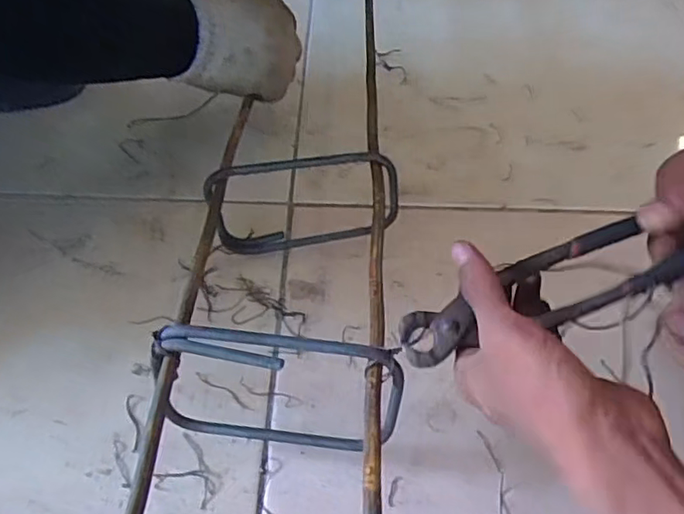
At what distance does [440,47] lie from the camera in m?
0.713

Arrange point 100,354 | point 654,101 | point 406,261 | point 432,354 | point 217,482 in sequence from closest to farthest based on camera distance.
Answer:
point 432,354
point 217,482
point 100,354
point 406,261
point 654,101

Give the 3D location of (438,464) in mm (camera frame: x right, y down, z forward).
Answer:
(61, 132, 374)

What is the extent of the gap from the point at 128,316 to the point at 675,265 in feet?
1.180

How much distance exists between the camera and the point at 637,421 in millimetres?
243

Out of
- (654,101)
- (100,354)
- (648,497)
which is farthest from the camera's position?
(654,101)

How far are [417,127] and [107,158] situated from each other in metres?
0.301

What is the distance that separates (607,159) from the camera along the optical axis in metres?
0.582

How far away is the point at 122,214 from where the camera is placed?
50.5 cm

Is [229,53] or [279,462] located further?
[229,53]

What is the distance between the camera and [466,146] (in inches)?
23.06

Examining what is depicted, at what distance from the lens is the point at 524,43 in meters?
0.740

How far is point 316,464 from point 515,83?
1.567 ft

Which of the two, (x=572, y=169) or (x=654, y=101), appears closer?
(x=572, y=169)

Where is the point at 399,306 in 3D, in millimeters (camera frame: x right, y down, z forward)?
(45, 38, 455)

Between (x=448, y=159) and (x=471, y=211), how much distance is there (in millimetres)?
71

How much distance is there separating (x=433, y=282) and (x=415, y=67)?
0.304 metres

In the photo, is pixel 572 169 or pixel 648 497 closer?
pixel 648 497

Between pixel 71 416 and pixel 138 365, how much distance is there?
0.168 ft

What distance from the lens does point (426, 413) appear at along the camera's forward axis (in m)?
0.397

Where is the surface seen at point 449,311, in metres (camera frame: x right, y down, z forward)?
(0.058, 0.029, 0.315)

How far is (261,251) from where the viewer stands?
47.1cm

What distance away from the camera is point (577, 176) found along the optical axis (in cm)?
56.3
